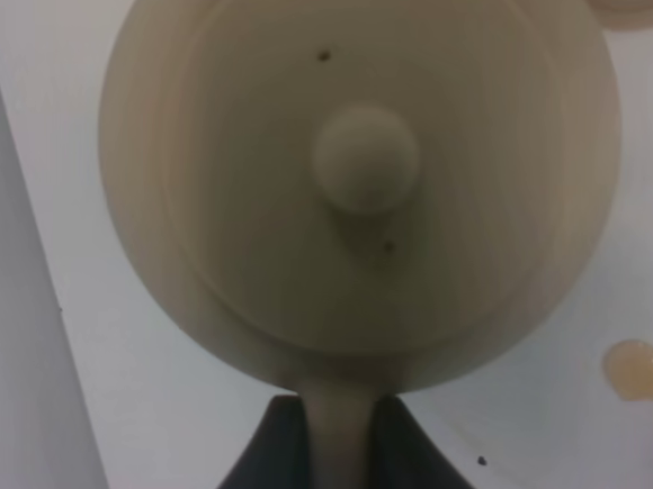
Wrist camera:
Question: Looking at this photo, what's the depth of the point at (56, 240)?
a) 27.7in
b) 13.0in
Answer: b)

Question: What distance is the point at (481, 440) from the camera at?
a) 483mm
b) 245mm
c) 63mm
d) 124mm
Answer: b)

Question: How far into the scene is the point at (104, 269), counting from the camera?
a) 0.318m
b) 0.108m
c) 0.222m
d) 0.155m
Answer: a)

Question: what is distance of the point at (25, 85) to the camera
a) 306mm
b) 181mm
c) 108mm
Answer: a)

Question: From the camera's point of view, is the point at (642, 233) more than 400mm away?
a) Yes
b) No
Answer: b)

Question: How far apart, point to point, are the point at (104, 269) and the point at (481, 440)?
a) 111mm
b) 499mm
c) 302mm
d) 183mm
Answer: d)

